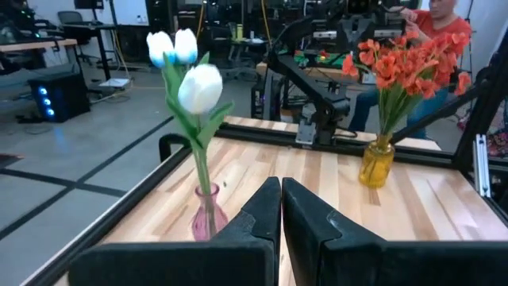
If a horizontal line sweeps down the photo from its top edge, which would it touch first, the yellow vase at (x=379, y=151) or the bloom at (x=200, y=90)? Answer in JSON.
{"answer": "the bloom"}

If the picture loses rows of pixels from its top, does the bloom outlast the purple vase at (x=210, y=218)? Answer in JSON.
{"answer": "no"}

From this camera angle, which side of the yellow vase at (x=379, y=151) should you search to find the bloom: right or left? Answer in JSON.
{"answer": "left"}

The yellow vase at (x=379, y=151) would vanish from the frame earliest under a pan in which direction, left or right? Answer in JSON.
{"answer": "left"}

Which one is the better candidate to be covered up by placing the other over it, the yellow vase at (x=379, y=151) or the bloom? Answer in JSON.
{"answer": "the bloom"}

From a fixed spot the same distance from both, which of the yellow vase at (x=379, y=151) or the bloom would need more zoom to fill the frame? Answer in JSON.
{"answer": "the bloom"}

